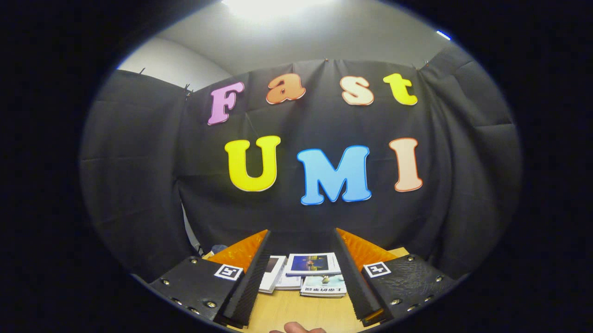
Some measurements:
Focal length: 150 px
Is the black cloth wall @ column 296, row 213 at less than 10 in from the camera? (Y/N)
N.
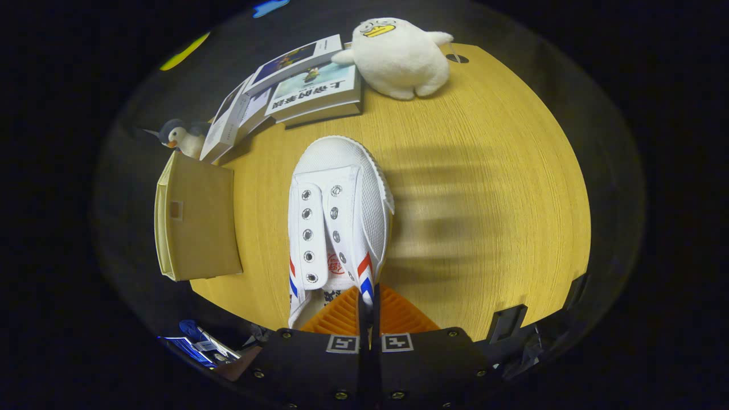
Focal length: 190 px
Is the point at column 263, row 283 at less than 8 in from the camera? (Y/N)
N.
